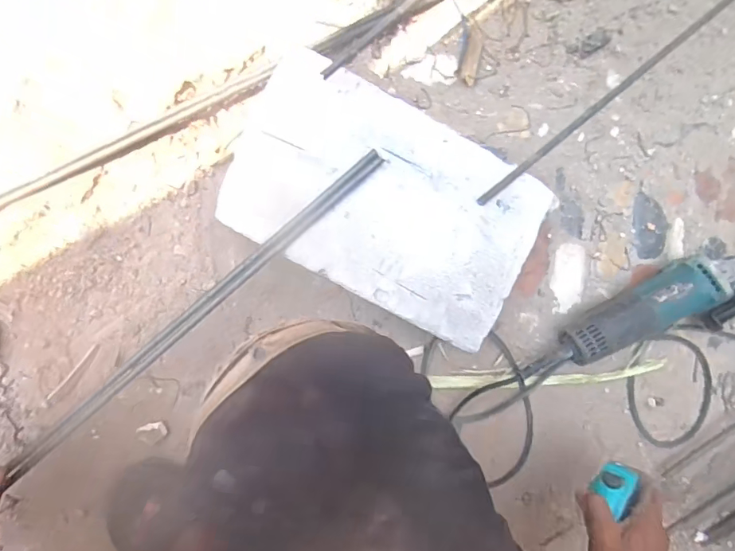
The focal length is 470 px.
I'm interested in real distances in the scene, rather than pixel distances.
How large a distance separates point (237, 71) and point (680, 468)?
0.747 metres

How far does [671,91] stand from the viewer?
0.627m

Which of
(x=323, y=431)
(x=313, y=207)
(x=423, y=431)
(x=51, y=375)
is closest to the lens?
(x=323, y=431)

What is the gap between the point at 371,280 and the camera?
487 mm

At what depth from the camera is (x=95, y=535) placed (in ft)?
1.786

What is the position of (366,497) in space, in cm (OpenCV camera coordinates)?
(0.0, 9.7, 20.5)

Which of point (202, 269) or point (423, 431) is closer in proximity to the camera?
point (423, 431)

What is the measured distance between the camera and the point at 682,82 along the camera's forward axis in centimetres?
62.8

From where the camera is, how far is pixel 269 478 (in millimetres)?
192

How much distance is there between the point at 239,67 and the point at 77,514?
1.826 ft

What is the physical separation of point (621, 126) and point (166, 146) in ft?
1.884

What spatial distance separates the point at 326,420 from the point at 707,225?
0.654m

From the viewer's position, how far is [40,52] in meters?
0.483

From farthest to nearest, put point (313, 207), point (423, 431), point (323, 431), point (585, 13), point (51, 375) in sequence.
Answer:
point (585, 13)
point (51, 375)
point (313, 207)
point (423, 431)
point (323, 431)

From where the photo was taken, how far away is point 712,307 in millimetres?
567

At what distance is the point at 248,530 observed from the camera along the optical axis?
19.9 centimetres

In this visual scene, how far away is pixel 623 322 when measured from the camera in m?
0.554

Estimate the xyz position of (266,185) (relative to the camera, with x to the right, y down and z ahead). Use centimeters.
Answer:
(-10.3, -9.2, 47.6)

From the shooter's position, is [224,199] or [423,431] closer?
[423,431]

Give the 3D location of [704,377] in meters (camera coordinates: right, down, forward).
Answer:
(0.451, 0.136, 0.627)

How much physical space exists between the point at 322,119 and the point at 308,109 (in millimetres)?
17

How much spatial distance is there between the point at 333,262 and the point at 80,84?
32.6 cm
